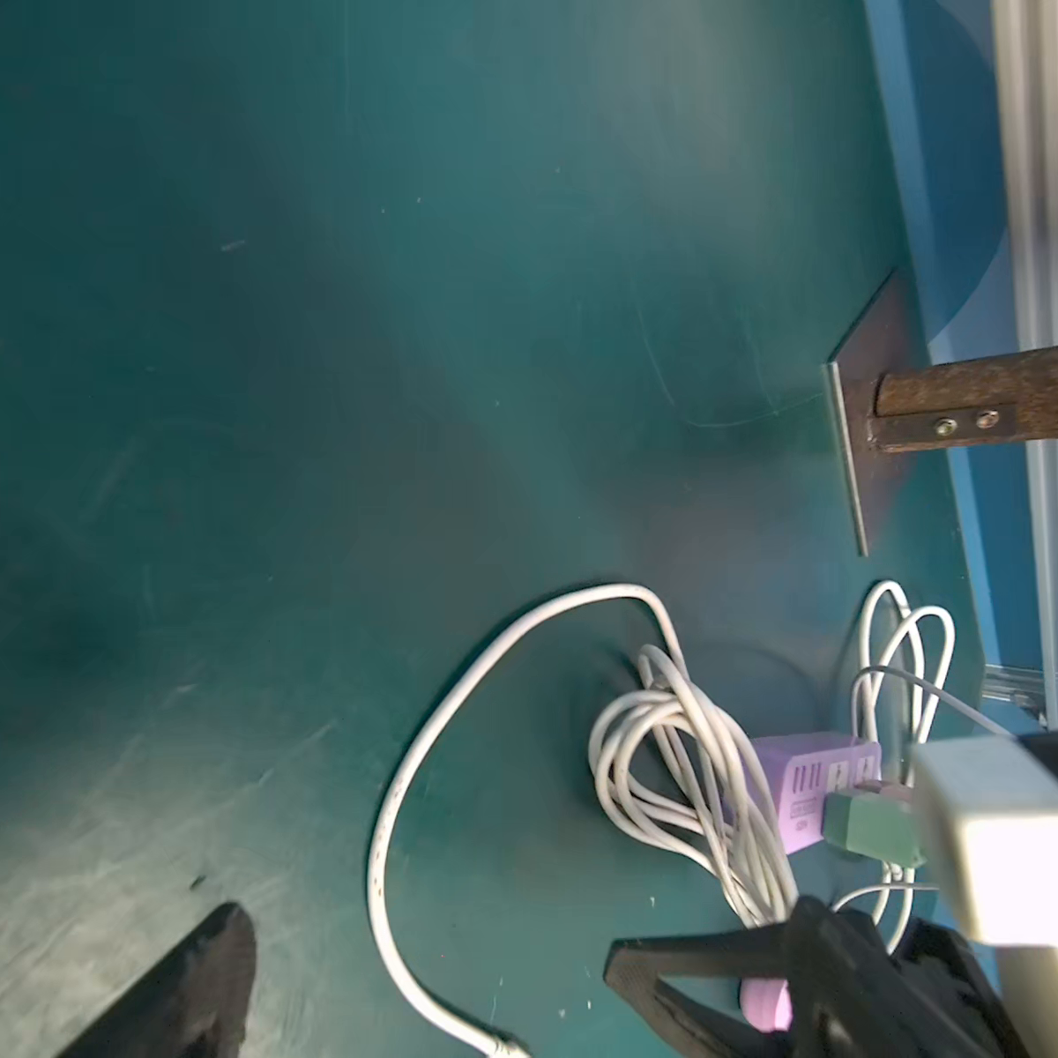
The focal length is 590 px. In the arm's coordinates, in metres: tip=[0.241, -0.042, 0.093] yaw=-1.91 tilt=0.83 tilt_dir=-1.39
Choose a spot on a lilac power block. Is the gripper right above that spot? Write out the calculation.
Lilac power block: at (821, 762)
Spot straight below the gripper: (302, 761)
Offset right in the image ≈ 0.271 m
Offset up in the image ≈ -0.065 m
Image right, in the arm's axes = (cos(yaw), sin(yaw)) = (cos(-1.91), sin(-1.91)) = (-0.333, -0.943)
Image up, in the arm's axes = (-sin(yaw), cos(yaw)) = (0.943, -0.333)
Move = offset right · image right + offset up · image up = 0.271 · (-0.333, -0.943) + (-0.065) · (0.943, -0.333) = (-0.152, -0.234) m
Goal = tip + move = (0.241, -0.042) + (-0.152, -0.234) = (0.089, -0.276) m
Length of the move = √((-0.152)² + (-0.234)²) = 0.279 m
Lined up (within 0.02 m)? 0.279 ≥ 0.02, so no
